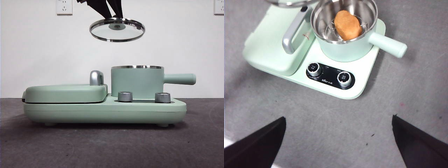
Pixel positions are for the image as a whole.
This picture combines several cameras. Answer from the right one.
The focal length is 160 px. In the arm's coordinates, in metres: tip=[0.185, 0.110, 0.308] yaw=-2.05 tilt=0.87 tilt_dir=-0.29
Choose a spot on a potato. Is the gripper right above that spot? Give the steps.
Potato: pixel (347, 24)
Where the gripper would land: (364, 152)
Gap right in the image ≈ -0.012 m
Gap up in the image ≈ 0.257 m
Image right, in the arm's axes = (cos(yaw), sin(yaw)) = (cos(-2.05), sin(-2.05)) = (-0.461, -0.887)
Image up, in the arm's axes = (-sin(yaw), cos(yaw)) = (0.887, -0.461)
Move = gap right × image right + gap up × image up = -0.012 × (-0.461, -0.887) + 0.257 × (0.887, -0.461) = (0.233, -0.108) m
Target = tip + move = (0.185, 0.110) + (0.233, -0.108) = (0.418, 0.002) m
Length of the move = √(0.233² + (-0.108)²) = 0.257 m
Lined up (within 0.02 m)? 0.257 ≥ 0.02, so no
